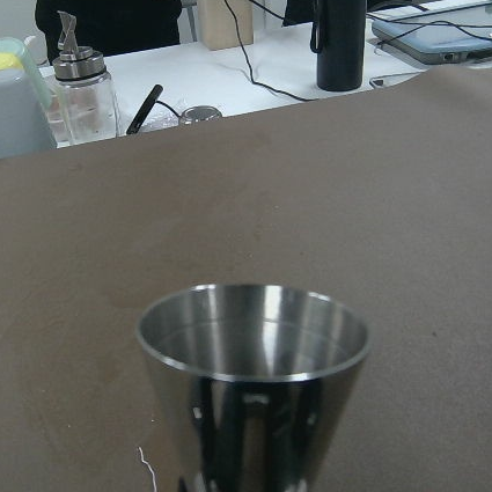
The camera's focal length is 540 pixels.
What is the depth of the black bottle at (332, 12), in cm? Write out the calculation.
True span ≈ 7.1 cm
Opposite edges: (315, 12), (365, 14)
Apparent span = sqrt((365 - 315)^2 + (14 - 12)^2) = 50 px
Distance from the camera = focal length * true span / apparent span = 540 * 7.1 / 50 = 76.7 cm
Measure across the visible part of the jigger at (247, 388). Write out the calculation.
True span ≈ 5.7 cm
Opposite edges: (154, 388), (350, 388)
Apparent span = 350 - 154 = 196 px
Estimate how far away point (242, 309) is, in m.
0.19
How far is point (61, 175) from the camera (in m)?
0.46
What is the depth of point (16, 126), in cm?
52.6
